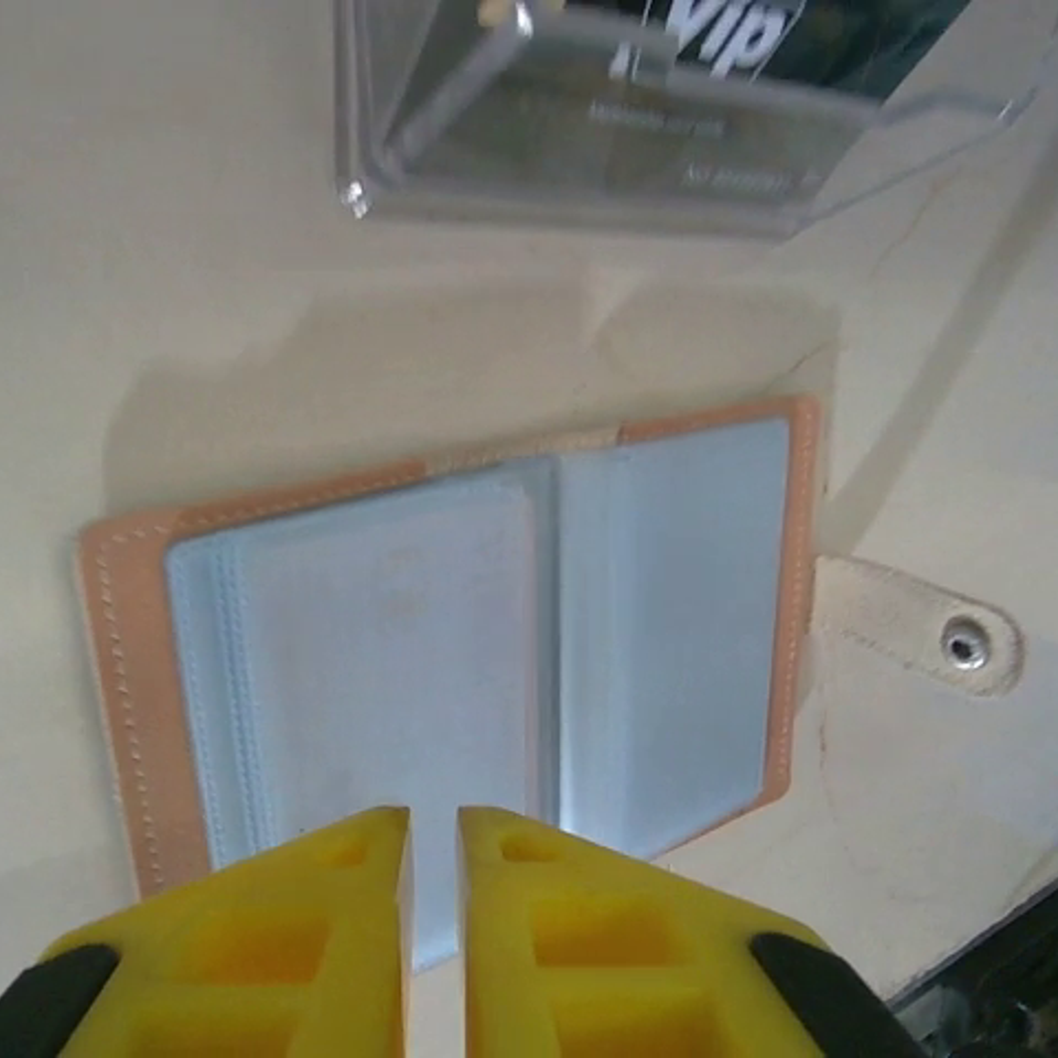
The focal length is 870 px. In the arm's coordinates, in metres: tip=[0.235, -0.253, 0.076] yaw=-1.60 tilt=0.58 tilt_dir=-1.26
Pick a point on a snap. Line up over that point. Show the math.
Snap: at (966, 644)
Going straight down, the gripper lands at: (258, 675)
Error right in the image ~ 0.150 m
Error up in the image ~ -0.018 m (measured in the arm's xy plane; from this camera angle, the point appears above the landing spot)
Image right, in the arm's axes = (cos(yaw), sin(yaw)) = (cos(-1.60), sin(-1.60)) = (-0.029, -1.000)
Image up, in the arm's axes = (-sin(yaw), cos(yaw)) = (1.000, -0.029)
Move = error right * image right + error up * image up = 0.150 * (-0.029, -1.000) + (-0.018) * (1.000, -0.029) = (-0.022, -0.149) m
Target = tip + move = (0.235, -0.253) + (-0.022, -0.149) = (0.213, -0.402) m
Length of the move = sqrt((-0.022)**2 + (-0.149)**2) = 0.151 m
Lined up before the move (within 0.02 m)? 0.151 >= 0.02, so no
